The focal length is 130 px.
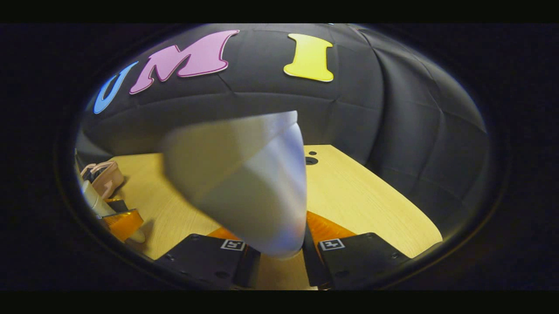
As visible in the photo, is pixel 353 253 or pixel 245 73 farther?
pixel 245 73

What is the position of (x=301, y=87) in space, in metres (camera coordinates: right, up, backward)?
(0.076, 0.317, -0.371)

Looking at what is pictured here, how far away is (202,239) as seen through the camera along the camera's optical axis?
0.210 ft

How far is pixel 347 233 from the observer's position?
8.2cm

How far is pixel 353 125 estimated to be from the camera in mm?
505

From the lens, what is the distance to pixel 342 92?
396 mm

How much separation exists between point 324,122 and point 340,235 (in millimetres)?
499

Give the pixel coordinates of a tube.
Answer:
(253, 192)

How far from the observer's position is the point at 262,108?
40.0 centimetres

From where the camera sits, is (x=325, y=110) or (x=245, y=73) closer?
(x=245, y=73)

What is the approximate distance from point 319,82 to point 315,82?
0.02 meters

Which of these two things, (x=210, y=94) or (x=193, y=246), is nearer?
(x=193, y=246)

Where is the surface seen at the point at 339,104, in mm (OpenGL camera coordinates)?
(243, 293, -433)

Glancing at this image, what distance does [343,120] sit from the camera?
0.48 m

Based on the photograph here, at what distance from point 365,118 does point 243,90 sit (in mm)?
546

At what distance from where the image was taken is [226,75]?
0.917 feet

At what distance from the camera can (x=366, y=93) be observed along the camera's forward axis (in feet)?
1.27

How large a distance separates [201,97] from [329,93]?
1.507ft
